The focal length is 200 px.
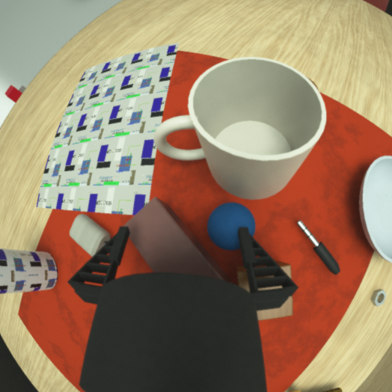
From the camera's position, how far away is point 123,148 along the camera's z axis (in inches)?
8.91

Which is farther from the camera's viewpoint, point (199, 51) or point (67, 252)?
point (199, 51)

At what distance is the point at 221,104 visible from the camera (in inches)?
6.38

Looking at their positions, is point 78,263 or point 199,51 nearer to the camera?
point 78,263

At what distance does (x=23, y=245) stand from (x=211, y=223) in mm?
319

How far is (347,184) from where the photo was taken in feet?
0.533

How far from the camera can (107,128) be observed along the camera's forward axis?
243 millimetres

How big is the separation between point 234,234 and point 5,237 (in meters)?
0.420

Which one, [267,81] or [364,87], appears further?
[364,87]

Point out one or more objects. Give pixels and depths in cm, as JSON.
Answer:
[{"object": "nut", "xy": [380, 297], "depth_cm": 12.1}, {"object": "mug", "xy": [250, 124], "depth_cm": 19.6}, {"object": "block", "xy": [170, 243], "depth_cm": 14.8}, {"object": "plug", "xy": [88, 234], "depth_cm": 18.2}, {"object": "ball", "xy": [229, 224], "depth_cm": 14.0}, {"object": "can", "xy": [18, 270], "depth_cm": 14.2}]

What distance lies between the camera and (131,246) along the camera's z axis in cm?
19.3

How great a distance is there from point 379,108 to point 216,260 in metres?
0.303

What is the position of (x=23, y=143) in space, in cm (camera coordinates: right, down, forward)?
(-38.2, -11.9, 30.4)

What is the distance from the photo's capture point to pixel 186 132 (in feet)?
0.700

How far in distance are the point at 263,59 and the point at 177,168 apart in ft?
0.438

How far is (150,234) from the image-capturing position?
15.3cm

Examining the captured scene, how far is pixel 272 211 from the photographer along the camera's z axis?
0.570ft

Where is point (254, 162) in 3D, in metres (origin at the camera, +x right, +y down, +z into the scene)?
(0.031, -0.018, 0.103)
